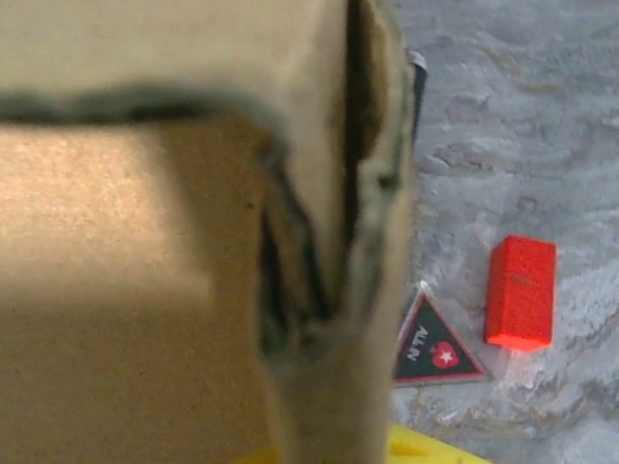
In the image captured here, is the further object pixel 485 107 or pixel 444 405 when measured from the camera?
pixel 485 107

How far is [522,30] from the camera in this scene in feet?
1.30

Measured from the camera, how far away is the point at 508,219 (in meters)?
0.35

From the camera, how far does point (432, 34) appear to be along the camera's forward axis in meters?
0.39

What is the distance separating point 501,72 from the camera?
38.4cm

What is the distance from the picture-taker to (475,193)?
0.35 m

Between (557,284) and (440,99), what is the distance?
0.477ft

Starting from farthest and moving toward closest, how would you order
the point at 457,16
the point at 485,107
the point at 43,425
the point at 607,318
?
1. the point at 457,16
2. the point at 485,107
3. the point at 607,318
4. the point at 43,425

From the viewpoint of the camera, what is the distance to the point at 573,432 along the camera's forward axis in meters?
0.30

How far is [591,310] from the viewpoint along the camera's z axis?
0.33m

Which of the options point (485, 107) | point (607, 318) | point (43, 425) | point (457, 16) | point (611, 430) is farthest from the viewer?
point (457, 16)

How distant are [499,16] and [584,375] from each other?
0.858 feet

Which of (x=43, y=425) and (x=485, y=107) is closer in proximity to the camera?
(x=43, y=425)

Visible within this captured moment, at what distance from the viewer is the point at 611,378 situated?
1.028 feet

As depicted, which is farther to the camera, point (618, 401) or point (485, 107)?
point (485, 107)

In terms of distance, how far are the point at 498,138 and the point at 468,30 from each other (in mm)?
90

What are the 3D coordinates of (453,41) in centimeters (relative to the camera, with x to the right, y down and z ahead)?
(10.3, -13.7, 39.1)

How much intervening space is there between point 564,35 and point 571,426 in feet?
0.91

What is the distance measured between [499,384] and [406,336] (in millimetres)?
62

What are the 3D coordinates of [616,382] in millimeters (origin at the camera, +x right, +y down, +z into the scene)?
(183, 90, 313)

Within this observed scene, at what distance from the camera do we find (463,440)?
11.77 inches

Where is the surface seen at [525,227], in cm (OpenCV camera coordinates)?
(13.8, -0.3, 34.4)

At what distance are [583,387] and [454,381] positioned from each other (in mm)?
79
